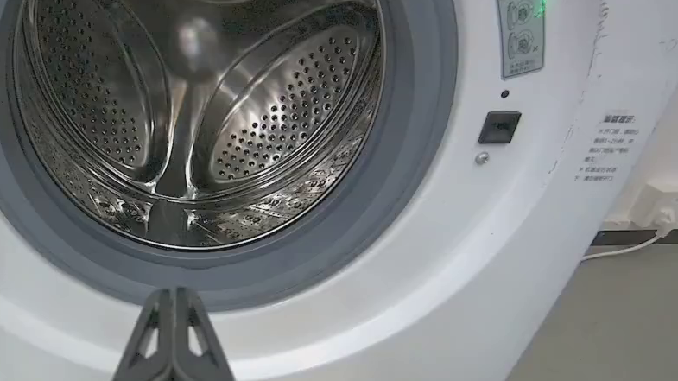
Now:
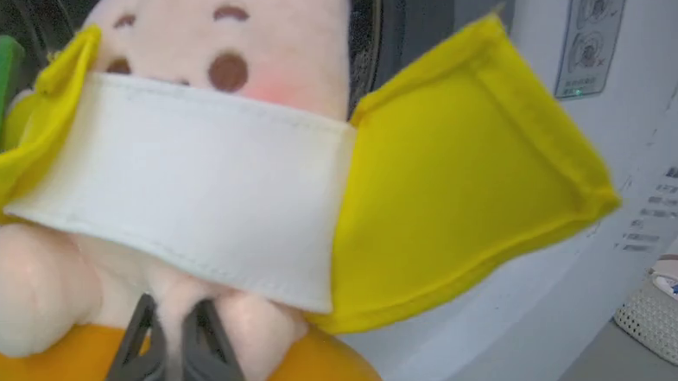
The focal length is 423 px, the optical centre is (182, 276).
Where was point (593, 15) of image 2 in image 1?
[520, 20]
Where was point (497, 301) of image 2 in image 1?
[489, 228]
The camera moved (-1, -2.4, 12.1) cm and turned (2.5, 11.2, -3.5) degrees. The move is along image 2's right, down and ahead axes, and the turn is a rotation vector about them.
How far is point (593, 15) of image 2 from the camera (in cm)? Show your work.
Match in image 1: (520, 20)
Lens distortion: too large to triangulate
Depth by eye ≈ 16.3 cm
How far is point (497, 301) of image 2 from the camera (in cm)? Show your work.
Match in image 1: (489, 228)
Lens distortion: too large to triangulate
Depth by eye ≈ 23.9 cm
